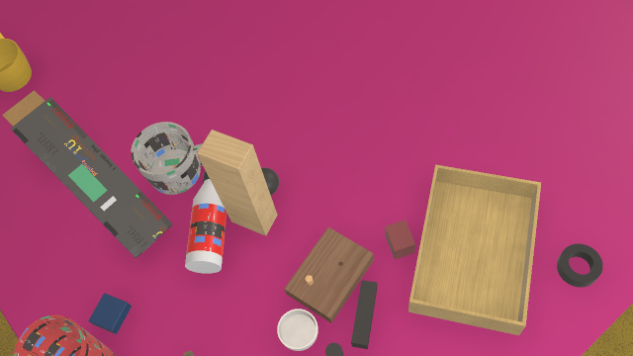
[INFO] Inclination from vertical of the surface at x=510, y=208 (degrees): 90
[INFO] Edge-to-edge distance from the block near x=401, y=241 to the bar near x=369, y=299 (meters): 0.05
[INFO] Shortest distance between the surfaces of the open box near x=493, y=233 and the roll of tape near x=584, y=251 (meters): 0.04
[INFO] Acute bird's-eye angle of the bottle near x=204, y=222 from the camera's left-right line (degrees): 89
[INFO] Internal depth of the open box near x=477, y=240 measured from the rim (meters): 0.04
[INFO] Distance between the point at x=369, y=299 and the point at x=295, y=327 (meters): 0.11
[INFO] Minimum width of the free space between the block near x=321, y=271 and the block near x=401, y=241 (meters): 0.03
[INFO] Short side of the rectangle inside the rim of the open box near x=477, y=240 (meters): 0.14
